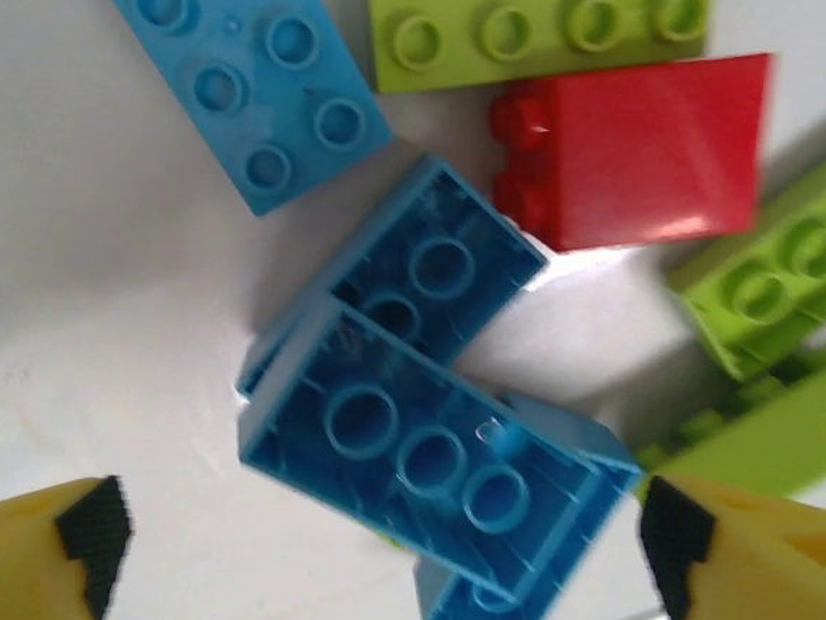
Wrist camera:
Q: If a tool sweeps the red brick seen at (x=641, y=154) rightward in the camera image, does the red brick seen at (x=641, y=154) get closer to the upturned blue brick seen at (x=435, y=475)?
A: no
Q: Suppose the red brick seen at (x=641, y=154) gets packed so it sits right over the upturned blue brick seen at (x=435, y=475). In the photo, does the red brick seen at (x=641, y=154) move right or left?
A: left
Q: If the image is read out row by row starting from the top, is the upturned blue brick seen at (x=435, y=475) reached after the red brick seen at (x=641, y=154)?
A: yes
